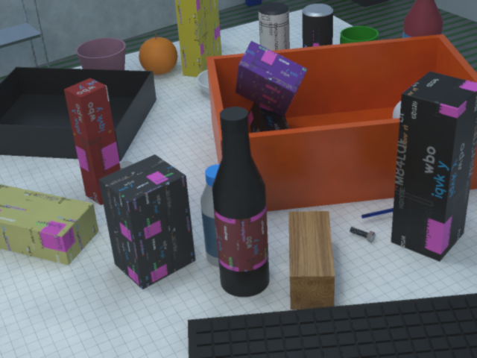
Prompt: Depth reading at pixel (71, 201)? Report lengths in cm. Digits only.
Response: 99.3

Prompt: Give me the depth of pixel (150, 175). Report lengths in cm. Digits only.
Response: 88.1

Prompt: Estimate the camera's range to the bin seen at (49, 108). Report lengths in cm. Digits only.
Response: 131.3

Prompt: Which object has the greater depth, the block seen at (311, 260) or the box seen at (92, 133)?
Response: box

Prompt: Okay, pixel (121, 159) versus pixel (455, 172): which one's closer to the camera?
Response: pixel (455, 172)

Prompt: Of the two, pixel (97, 236) and pixel (447, 58), which one is farther back?
Response: pixel (447, 58)

Prompt: I need to know if pixel (171, 151) is closer than 50 centimeters to the camera.
Response: no

